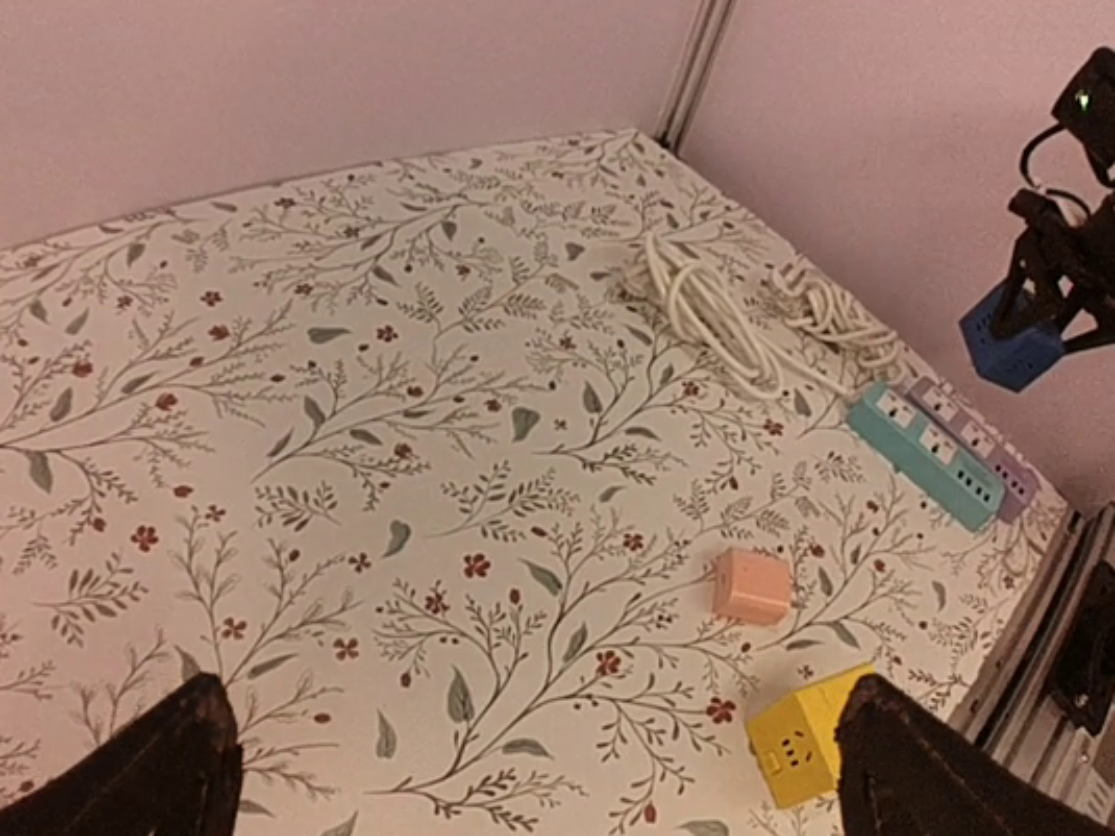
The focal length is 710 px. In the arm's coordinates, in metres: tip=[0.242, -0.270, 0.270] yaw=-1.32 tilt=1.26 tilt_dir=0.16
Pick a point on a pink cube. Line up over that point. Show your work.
Pink cube: at (753, 591)
Where the gripper would land: below the image
Error right in the image ≈ 0.197 m
Error up in the image ≈ 0.167 m
Image right, in the arm's axes = (cos(yaw), sin(yaw)) = (cos(-1.32), sin(-1.32)) = (0.248, -0.969)
Image up, in the arm's axes = (-sin(yaw), cos(yaw)) = (0.969, 0.248)
Move = error right · image right + error up · image up = 0.197 · (0.248, -0.969) + 0.167 · (0.969, 0.248) = (0.211, -0.149) m
New position = tip + move = (0.242, -0.270) + (0.211, -0.149) = (0.453, -0.419) m
Distance to move = √(0.211² + (-0.149)²) = 0.258 m
Already lined up (within 0.02 m)? 0.258 ≥ 0.02, so no
